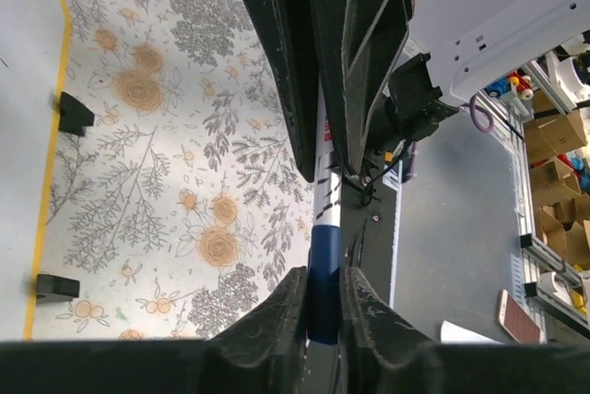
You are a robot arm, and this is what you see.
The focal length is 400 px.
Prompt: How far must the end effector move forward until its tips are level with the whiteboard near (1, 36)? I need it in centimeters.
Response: Something like 18 cm.

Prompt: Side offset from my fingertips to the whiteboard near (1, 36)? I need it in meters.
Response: That's 0.22 m left.

